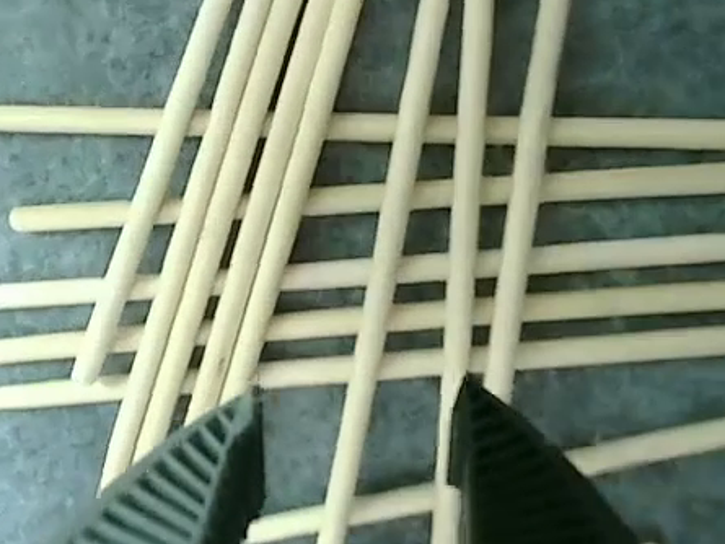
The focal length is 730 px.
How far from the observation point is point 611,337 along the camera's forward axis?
0.502ft

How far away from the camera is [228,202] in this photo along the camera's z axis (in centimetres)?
15.5

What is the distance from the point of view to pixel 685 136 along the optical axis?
0.149 meters

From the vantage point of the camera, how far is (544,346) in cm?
15.4

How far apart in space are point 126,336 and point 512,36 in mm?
104

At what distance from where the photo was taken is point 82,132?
16.2 centimetres

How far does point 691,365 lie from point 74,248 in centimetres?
13.6

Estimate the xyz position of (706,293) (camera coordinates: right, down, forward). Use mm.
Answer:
(69, 4, 152)

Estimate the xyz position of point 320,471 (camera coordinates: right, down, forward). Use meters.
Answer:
(-0.010, 0.045, 0.165)

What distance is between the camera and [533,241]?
0.512 feet

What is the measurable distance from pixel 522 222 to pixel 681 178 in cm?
3.2

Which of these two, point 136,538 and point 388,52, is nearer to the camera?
point 136,538

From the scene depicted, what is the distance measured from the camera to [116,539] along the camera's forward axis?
89 mm

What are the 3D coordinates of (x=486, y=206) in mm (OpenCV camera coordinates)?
(26, -14, 156)

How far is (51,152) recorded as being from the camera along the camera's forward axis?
163 millimetres

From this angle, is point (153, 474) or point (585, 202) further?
point (585, 202)

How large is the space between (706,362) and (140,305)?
0.398 ft

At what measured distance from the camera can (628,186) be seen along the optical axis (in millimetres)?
152

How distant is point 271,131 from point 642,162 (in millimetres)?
76

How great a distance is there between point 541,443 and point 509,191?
2.37 inches

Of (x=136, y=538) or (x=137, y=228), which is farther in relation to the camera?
(x=137, y=228)
